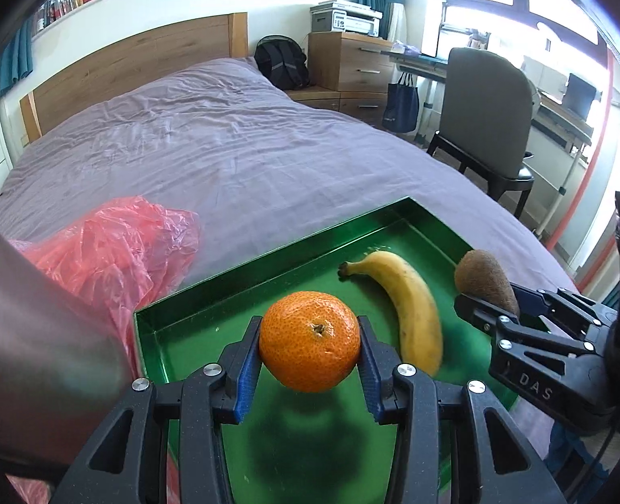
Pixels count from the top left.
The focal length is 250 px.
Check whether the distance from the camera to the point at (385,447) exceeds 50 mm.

yes

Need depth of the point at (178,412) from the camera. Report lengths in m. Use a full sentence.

The point at (178,412) has a depth from the camera of 0.058 m.

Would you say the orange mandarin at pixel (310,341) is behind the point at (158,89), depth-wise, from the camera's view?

no

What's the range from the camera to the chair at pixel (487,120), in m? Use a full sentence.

Relative to the camera, the chair at pixel (487,120) sits at a depth of 0.636 m.

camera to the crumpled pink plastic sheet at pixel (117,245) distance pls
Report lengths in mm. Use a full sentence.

Along the camera's viewing axis, the crumpled pink plastic sheet at pixel (117,245) is 178 mm out.

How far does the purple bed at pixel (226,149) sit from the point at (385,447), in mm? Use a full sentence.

Taking depth into account, the point at (385,447) and the purple bed at pixel (226,149) are 476 mm apart.

